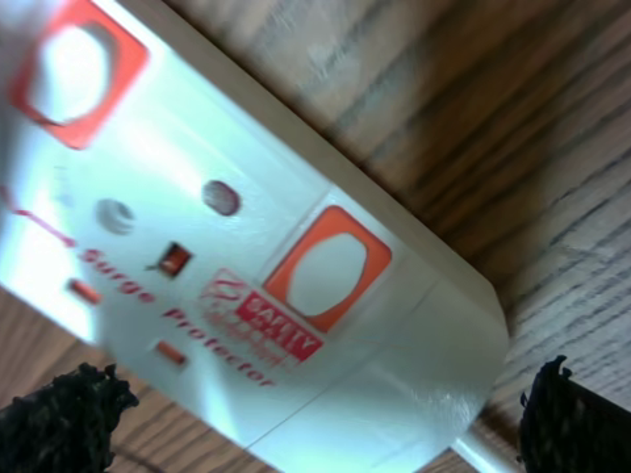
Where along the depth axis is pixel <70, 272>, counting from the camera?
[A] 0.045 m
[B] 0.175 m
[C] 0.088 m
C
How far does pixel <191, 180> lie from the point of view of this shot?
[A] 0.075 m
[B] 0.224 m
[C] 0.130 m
A
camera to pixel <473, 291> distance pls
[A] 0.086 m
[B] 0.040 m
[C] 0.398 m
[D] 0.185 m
A
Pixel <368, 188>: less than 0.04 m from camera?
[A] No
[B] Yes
A
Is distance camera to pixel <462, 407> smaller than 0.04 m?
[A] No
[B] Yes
A
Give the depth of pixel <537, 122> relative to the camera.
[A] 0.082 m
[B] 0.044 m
A
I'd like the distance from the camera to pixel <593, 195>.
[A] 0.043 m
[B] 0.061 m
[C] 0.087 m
C
